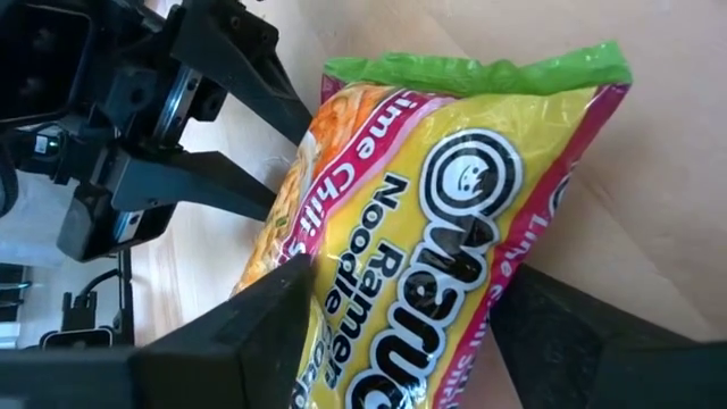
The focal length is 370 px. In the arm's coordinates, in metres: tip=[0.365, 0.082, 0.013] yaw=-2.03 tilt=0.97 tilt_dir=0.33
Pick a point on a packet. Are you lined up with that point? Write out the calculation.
Packet: pixel (448, 140)
Spot straight below the gripper: (398, 266)
Offset right in the picture ≈ 0.032 m
Offset up in the picture ≈ 0.024 m
Picture right, in the arm's axes = (cos(yaw), sin(yaw)) = (cos(-2.03), sin(-2.03)) = (-0.443, -0.896)
Picture up, in the arm's axes = (-sin(yaw), cos(yaw)) = (0.896, -0.443)
Move = offset right * picture right + offset up * picture up = 0.032 * (-0.443, -0.896) + 0.024 * (0.896, -0.443) = (0.007, -0.039) m
Target = tip + move = (0.365, 0.082) + (0.007, -0.039) = (0.372, 0.043) m
Distance to move = sqrt(0.007^2 + (-0.039)^2) = 0.040 m
Lined up (within 0.02 m)? 0.040 >= 0.02, so no
